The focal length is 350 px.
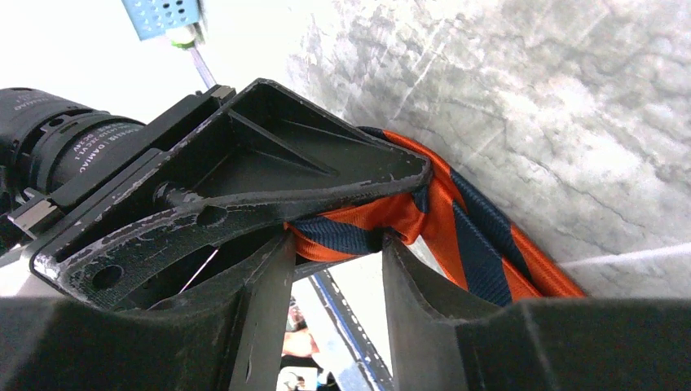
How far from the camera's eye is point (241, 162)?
138 millimetres

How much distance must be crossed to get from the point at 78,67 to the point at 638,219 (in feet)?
2.66

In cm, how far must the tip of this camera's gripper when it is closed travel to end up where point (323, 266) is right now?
1.8

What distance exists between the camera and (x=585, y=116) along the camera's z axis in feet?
0.26

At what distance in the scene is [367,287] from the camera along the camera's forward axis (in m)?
0.29

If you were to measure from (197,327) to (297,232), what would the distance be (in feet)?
0.28

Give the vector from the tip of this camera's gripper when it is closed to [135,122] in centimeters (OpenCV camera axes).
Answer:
(-9.3, -5.1, 1.1)

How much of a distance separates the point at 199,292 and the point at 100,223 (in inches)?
1.76

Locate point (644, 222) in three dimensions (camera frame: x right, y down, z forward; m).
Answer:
(0.065, 0.006, 0.077)

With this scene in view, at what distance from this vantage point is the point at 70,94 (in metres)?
0.65

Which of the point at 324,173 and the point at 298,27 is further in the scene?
the point at 298,27

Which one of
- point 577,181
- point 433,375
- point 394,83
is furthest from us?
point 394,83

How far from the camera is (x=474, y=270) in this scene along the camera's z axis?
5.13 inches

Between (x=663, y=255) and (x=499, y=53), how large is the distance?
6.0 centimetres

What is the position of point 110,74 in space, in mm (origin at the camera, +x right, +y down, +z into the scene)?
(-455, -225, 659)

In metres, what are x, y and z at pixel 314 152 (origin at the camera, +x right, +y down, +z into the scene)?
(-0.015, -0.016, 0.141)

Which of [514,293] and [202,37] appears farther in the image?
[202,37]

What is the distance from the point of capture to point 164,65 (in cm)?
70.3

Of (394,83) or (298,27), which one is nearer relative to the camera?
(394,83)

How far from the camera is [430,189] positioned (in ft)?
0.46

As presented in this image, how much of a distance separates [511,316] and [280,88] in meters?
0.13

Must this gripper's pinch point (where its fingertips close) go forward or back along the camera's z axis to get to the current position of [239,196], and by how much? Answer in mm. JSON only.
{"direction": "back", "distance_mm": 33}

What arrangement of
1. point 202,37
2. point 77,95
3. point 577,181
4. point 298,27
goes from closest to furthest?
point 577,181
point 298,27
point 202,37
point 77,95

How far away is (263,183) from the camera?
0.428ft

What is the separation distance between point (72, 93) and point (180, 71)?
0.19 meters

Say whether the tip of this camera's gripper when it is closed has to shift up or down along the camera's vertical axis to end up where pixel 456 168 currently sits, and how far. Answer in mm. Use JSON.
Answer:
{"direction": "up", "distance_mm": 28}

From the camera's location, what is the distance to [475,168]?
0.12m
